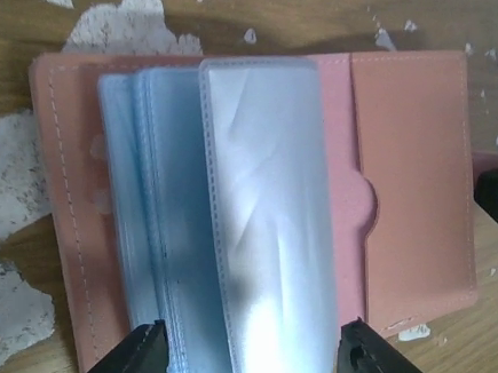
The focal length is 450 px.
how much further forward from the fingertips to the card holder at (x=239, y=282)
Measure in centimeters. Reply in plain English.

The card holder at (x=239, y=282) lies ahead of the gripper tips, along the gripper axis, by 1.5 centimeters.

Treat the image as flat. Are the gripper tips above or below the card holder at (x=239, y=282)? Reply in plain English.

In the image, the gripper tips are below the card holder at (x=239, y=282).

